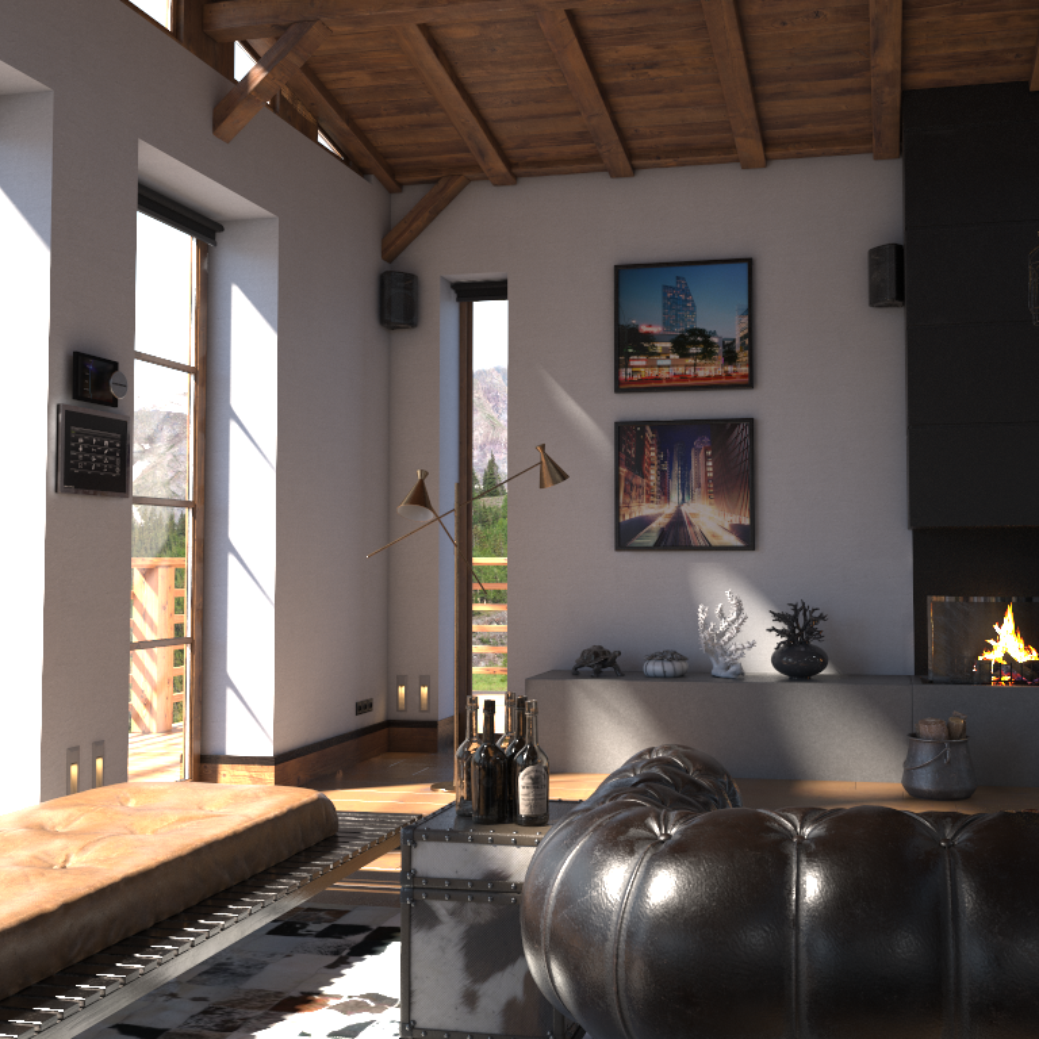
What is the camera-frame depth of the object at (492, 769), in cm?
285.4
